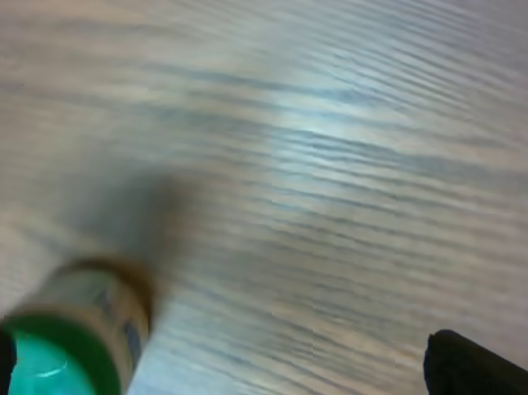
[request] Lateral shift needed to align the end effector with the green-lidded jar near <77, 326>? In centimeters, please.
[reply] 5.8 cm left, approximately.
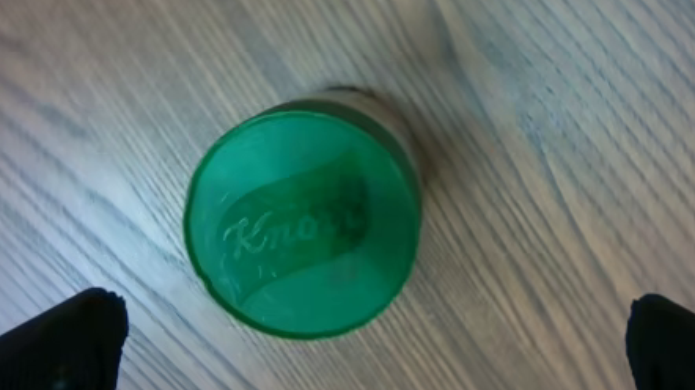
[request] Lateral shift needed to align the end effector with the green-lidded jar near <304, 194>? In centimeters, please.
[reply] 2.2 cm left, approximately.
